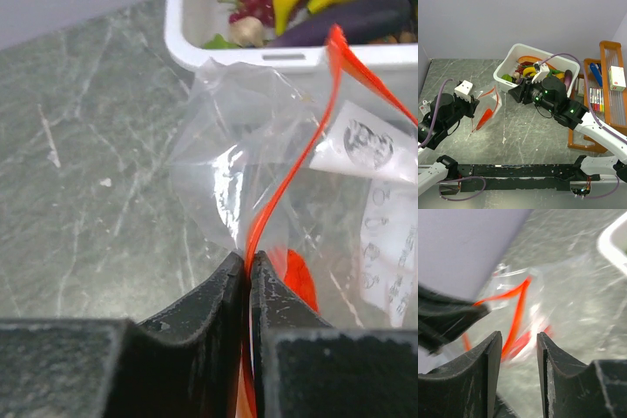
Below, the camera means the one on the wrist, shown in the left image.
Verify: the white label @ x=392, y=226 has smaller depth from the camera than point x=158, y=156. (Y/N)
Y

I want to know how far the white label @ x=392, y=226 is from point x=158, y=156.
353 millimeters

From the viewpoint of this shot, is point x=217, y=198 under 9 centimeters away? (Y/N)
N

